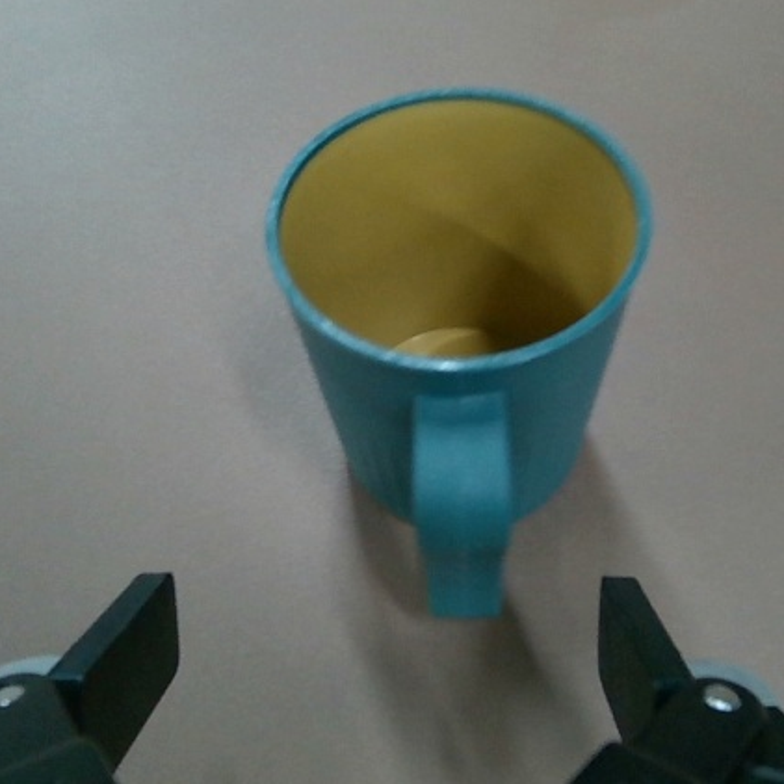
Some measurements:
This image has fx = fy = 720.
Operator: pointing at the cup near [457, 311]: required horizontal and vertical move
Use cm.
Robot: 1.9 centimeters right, 6.7 centimeters up.
